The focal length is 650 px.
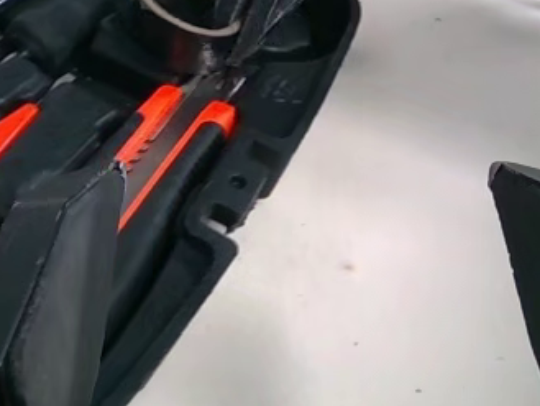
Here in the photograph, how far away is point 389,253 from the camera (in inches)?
8.34

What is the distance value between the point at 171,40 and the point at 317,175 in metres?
0.068

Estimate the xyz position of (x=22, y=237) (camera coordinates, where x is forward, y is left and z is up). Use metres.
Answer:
(0.073, 0.028, -0.004)

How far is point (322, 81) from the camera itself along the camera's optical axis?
0.217 metres

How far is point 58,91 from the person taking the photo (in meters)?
0.199

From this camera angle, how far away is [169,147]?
195mm

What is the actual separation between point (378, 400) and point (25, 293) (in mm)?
135

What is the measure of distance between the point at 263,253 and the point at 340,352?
0.038 m

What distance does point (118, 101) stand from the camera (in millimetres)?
207

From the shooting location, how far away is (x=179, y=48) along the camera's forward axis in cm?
21.0

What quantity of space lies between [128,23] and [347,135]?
0.088 m

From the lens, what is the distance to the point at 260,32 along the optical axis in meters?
0.218

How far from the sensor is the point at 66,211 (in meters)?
0.078

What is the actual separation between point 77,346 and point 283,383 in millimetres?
106

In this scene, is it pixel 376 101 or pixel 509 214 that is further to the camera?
pixel 376 101

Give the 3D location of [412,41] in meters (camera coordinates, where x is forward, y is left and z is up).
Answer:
(0.284, -0.064, 0.072)

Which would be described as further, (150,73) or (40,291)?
(150,73)

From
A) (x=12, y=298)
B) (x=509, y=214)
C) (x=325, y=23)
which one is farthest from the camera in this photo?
(x=325, y=23)

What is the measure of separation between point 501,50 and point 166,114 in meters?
0.172

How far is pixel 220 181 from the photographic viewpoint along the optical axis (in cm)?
18.9

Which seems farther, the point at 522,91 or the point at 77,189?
the point at 522,91

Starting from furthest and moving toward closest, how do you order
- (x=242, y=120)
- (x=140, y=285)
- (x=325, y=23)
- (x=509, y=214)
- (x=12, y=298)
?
(x=325, y=23), (x=242, y=120), (x=140, y=285), (x=509, y=214), (x=12, y=298)

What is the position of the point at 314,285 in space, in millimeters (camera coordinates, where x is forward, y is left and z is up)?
(199, -13, -24)
